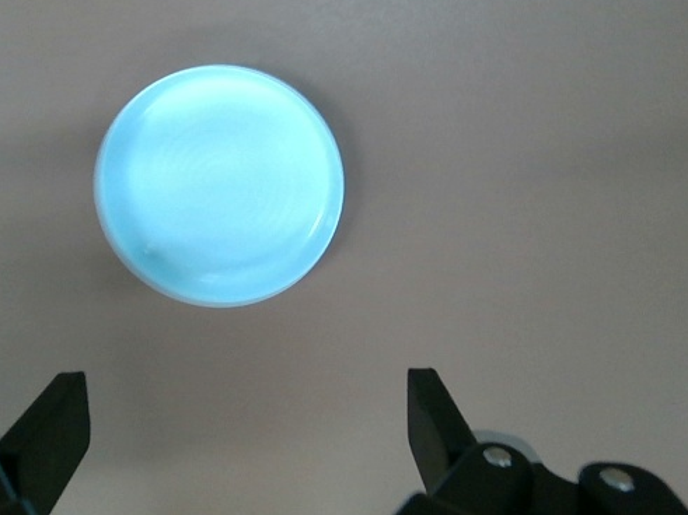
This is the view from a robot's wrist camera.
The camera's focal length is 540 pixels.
How far laterally do the gripper fingers have to travel to be aligned with the plate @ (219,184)?
0.037 meters to the left
From the end effector's own viewpoint, up or down to point at the plate?
up
